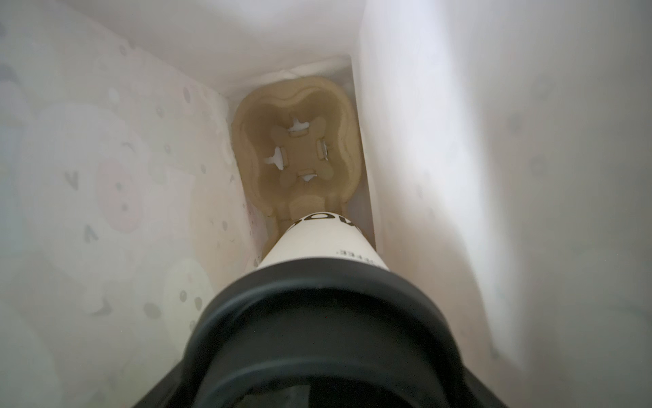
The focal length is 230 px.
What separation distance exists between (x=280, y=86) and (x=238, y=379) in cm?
15.1

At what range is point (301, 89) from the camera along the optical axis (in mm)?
148

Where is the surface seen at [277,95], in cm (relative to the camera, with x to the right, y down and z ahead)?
(-2.8, -7.5, 15.1)

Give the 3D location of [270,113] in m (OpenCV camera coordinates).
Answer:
(-0.034, -0.067, 0.159)

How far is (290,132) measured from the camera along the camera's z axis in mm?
171

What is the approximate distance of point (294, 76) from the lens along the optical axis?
0.149m

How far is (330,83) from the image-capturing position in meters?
0.144

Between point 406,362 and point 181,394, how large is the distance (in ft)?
0.179

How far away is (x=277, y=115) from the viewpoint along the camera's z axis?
0.161m

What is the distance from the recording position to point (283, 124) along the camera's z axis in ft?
0.547

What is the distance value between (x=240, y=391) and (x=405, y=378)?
0.033 metres

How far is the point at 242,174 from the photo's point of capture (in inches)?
6.60

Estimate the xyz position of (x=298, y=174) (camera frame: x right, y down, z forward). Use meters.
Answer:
(-0.016, -0.030, 0.176)

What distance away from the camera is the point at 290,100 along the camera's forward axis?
0.497ft

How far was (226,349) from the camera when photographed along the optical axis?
0.051 meters

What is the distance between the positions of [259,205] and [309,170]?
45 mm
